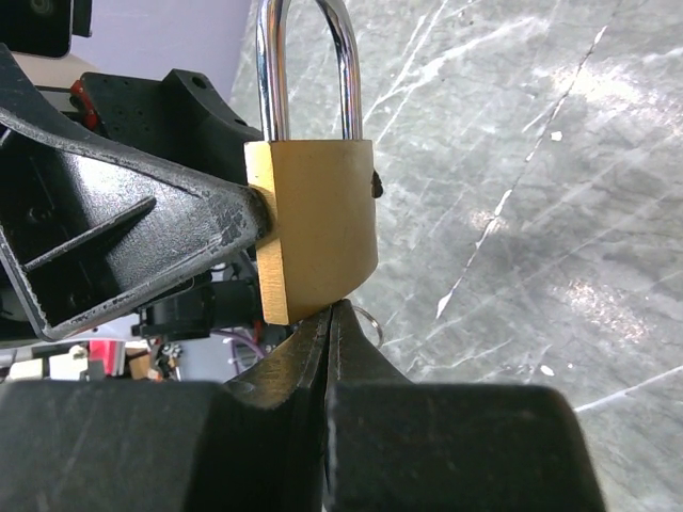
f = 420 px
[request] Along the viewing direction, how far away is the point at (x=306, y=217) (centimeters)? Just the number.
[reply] 12
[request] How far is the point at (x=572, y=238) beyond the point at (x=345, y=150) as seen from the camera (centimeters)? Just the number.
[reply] 11
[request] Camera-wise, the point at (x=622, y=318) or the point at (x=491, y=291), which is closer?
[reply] point at (x=622, y=318)
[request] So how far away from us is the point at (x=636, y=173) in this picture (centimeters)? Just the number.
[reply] 22
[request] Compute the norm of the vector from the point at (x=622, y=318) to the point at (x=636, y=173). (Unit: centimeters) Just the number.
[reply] 8
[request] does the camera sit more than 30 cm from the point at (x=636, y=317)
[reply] No.
